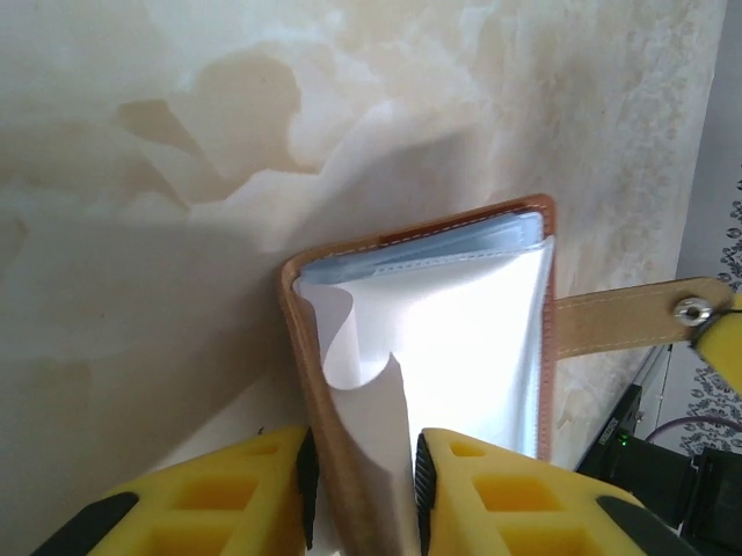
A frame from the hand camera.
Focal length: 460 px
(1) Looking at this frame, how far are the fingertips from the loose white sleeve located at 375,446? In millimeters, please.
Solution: 5 mm
